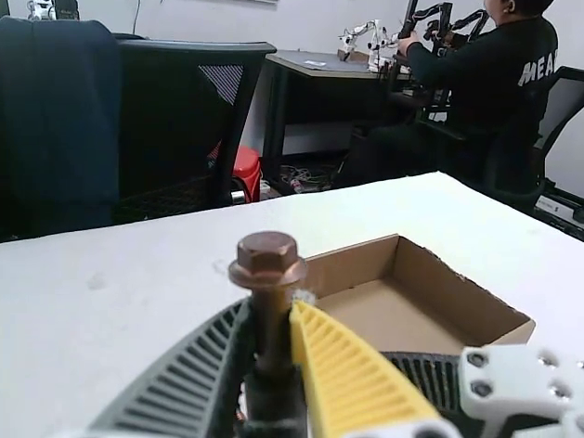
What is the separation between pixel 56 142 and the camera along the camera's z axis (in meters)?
0.54

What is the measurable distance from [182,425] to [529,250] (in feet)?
2.36

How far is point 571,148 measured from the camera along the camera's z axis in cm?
261.7

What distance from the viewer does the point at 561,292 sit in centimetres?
58.0

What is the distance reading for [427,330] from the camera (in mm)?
469

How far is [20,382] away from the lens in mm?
306

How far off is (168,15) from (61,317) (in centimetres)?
239.7

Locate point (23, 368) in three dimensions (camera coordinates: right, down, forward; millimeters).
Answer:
(-204, 114, 318)

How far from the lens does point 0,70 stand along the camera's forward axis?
0.49 meters

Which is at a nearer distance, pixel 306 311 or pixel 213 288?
pixel 306 311

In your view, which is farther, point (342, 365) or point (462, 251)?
point (462, 251)

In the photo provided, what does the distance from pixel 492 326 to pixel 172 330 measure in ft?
1.08

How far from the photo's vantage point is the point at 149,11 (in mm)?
2318

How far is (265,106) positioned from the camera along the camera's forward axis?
2.39 m

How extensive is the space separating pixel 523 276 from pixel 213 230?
449 millimetres

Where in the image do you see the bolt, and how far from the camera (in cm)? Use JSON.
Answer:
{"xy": [266, 262], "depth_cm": 11.3}

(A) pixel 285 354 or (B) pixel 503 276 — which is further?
(B) pixel 503 276

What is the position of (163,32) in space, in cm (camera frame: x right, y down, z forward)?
(-72.4, -105.7, 239.5)
